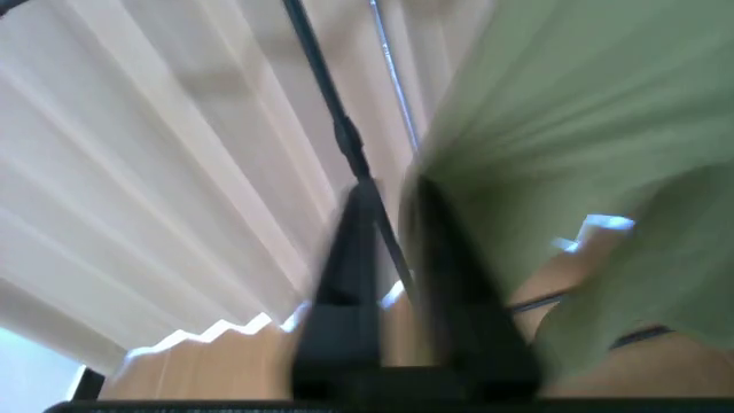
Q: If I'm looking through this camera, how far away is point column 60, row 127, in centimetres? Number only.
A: 74.7
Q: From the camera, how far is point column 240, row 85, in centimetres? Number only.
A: 73.8
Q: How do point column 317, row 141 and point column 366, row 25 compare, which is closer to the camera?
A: point column 366, row 25
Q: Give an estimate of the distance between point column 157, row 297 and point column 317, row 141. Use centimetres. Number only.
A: 78.1
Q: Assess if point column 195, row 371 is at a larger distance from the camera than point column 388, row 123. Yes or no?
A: yes
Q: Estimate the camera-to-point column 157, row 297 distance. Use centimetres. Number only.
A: 117.2
